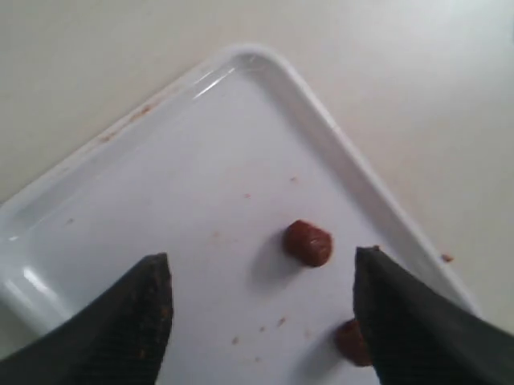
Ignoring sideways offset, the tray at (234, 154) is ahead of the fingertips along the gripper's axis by 121 millimeters.
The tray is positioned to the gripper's left.
